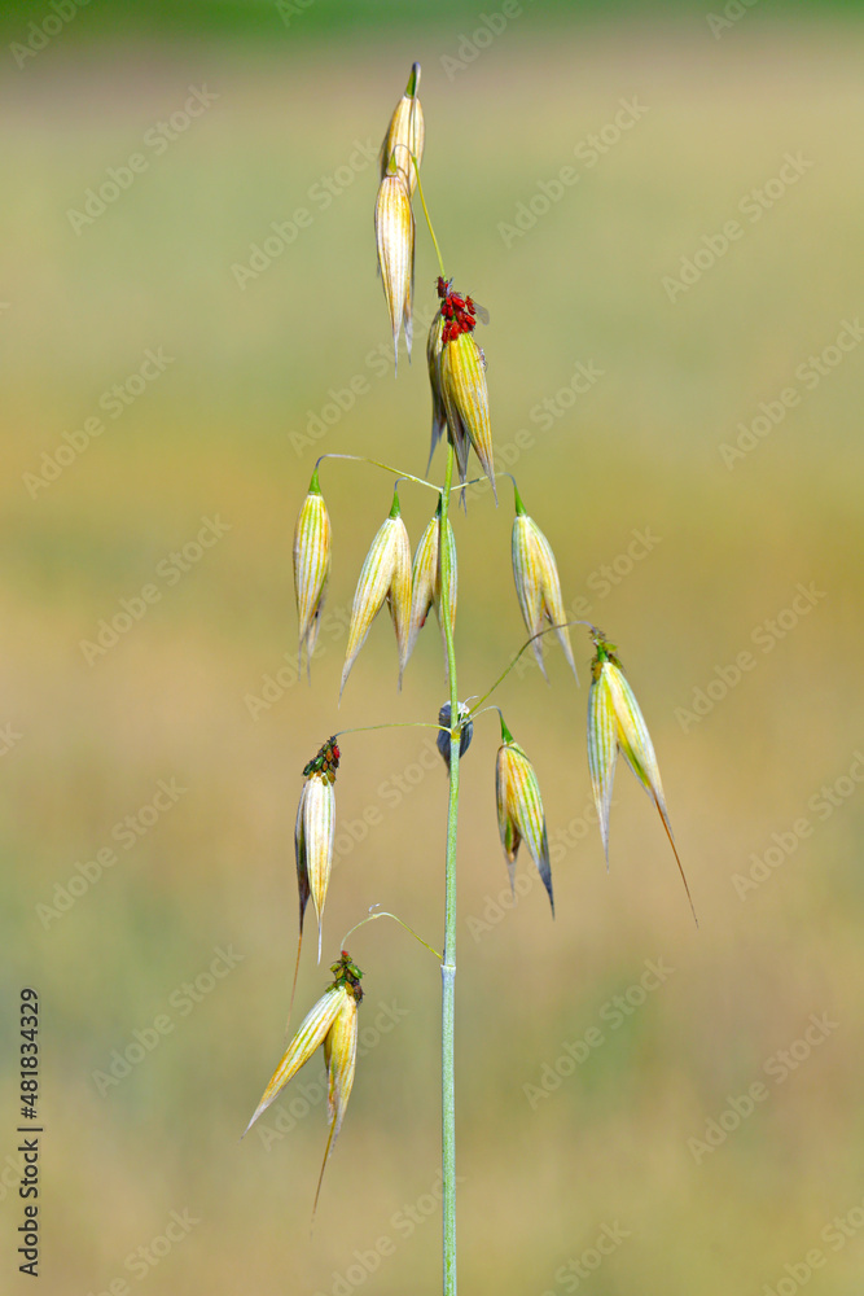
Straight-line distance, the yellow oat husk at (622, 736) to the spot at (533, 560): 26 mm.
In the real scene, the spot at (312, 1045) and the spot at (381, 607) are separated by 56 mm, point to point.
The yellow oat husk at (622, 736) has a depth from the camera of 165 mm.
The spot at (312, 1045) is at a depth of 169 mm.
